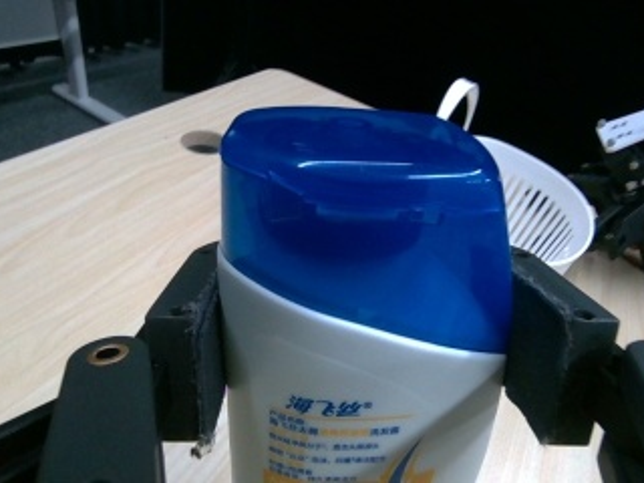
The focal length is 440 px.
Find a blue cap and give the pixel.
Answer: (367, 216)
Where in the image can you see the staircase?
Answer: No staircase in view, so I can't say.
